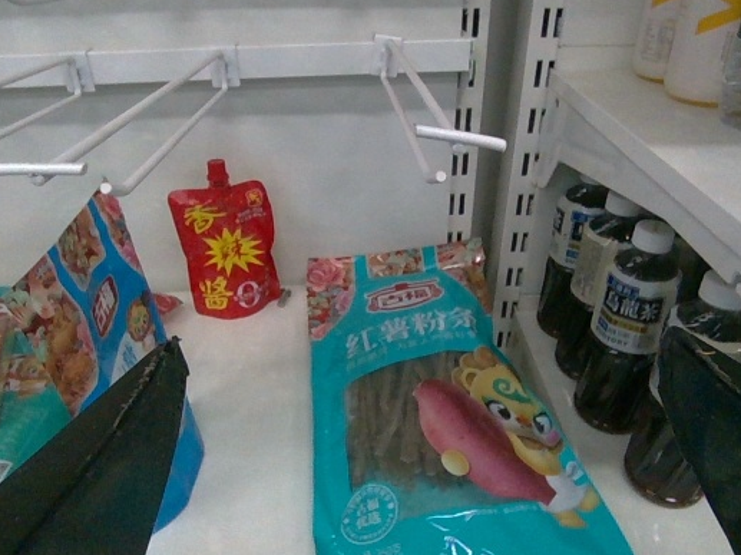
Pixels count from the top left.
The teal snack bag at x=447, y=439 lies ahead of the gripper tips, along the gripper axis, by 20.7 cm.
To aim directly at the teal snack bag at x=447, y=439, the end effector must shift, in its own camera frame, down.
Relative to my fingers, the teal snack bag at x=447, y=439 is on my right.
